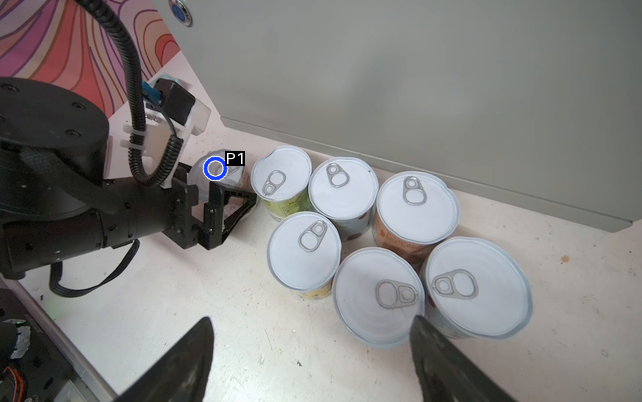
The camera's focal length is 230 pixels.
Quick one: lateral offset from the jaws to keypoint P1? 11.6cm to the left.
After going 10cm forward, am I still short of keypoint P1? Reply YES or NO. YES.
